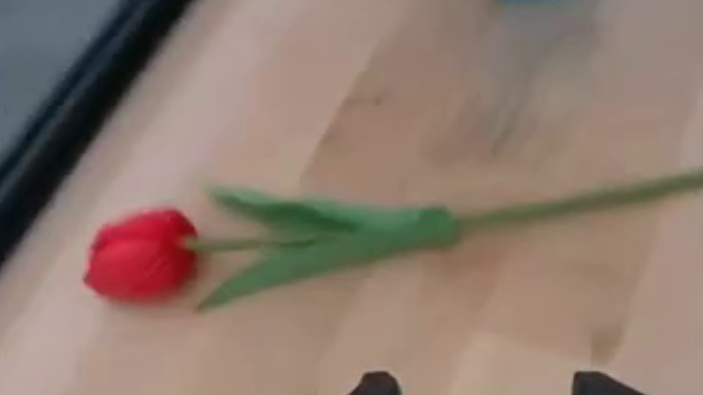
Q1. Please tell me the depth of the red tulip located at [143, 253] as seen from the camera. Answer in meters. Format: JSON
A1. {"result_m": 0.257}

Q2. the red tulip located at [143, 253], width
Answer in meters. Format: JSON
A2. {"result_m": 0.041}

